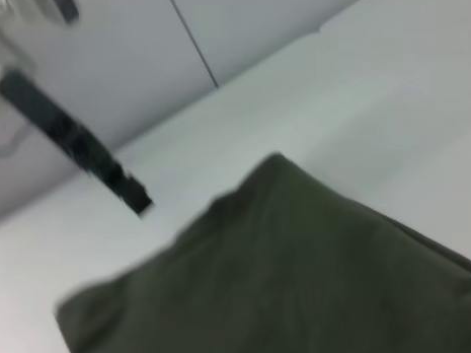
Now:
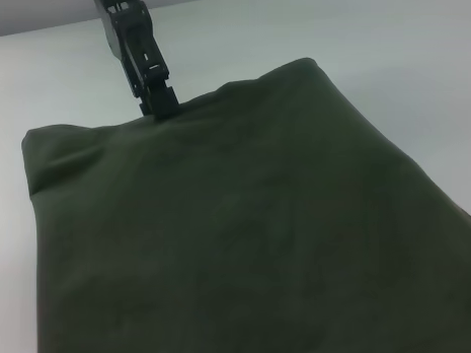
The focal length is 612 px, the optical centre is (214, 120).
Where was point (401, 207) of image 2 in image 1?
[387, 271]
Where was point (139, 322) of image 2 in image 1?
out of view
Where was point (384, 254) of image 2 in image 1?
[382, 323]
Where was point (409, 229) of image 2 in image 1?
[398, 291]
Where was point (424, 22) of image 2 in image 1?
[370, 71]
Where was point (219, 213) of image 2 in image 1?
[236, 331]
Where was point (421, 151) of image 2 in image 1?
[393, 207]
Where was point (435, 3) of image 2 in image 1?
[374, 48]
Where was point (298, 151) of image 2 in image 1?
[289, 244]
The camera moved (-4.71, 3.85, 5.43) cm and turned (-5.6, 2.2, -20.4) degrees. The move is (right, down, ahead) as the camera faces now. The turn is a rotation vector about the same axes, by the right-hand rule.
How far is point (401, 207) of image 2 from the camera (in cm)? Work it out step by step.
Match in image 1: (387, 271)
Lens distortion: small
With the camera's turn undone = (387, 271) rotated by (5.6, -2.2, 20.4) degrees = (308, 254)
Disparity in x = 308 - 401 = -93 px
Pixels from centre = 308 - 214 = 94 px
Depth = (focal length · move right - pixels from centre · move ahead) / disparity = (612 · (-4.71) - 94 · 5.43) / (-93) = (-2882.52 - 510.42) / (-93) = -3392.94 / (-93) = 36.5 cm
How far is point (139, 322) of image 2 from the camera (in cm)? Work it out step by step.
Match in image 1: out of view, so can't triangulate
Estimated depth ≈ 30.2 cm
